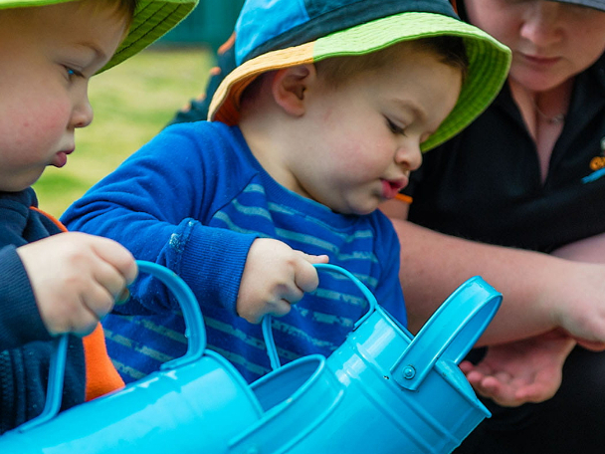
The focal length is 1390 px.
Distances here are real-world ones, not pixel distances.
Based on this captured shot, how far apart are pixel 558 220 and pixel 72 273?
1656 millimetres

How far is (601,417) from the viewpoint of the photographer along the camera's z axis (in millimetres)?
2645

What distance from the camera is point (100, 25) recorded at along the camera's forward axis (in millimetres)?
1516

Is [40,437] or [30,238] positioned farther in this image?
[30,238]

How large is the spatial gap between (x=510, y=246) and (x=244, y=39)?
3.02 ft

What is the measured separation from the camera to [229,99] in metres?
2.12

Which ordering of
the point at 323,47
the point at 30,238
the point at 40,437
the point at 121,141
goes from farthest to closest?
1. the point at 121,141
2. the point at 323,47
3. the point at 30,238
4. the point at 40,437

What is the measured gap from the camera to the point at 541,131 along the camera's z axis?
270 centimetres

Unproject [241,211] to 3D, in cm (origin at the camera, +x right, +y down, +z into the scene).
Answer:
(-9, -2, 199)

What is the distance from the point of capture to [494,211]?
8.84 feet

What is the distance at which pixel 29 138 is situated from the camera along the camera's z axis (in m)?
1.46

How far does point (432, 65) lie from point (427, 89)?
0.04 m

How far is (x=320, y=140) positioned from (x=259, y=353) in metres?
0.32

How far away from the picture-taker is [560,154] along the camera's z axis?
268 cm

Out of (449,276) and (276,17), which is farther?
(449,276)

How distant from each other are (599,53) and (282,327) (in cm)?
86

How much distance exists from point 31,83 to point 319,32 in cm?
59

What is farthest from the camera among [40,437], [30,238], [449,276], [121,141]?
[121,141]

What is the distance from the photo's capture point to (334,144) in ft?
6.51

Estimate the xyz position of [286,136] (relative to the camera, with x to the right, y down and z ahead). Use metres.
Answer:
(-0.02, -0.13, 2.05)

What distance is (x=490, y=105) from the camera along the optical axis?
2.52 meters

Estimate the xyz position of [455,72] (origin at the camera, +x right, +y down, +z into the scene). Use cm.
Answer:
(22, -22, 204)

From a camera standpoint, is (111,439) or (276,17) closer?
(111,439)
